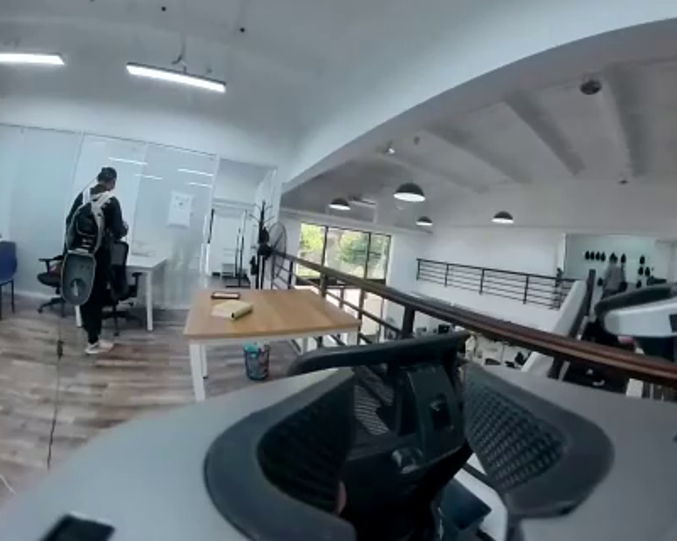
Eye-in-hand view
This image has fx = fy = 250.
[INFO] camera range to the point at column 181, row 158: 12 feet
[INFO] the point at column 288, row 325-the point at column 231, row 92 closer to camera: the point at column 288, row 325
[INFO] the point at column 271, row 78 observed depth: 11 feet
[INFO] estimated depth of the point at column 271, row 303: 7 feet
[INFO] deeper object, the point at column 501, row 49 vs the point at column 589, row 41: the point at column 501, row 49
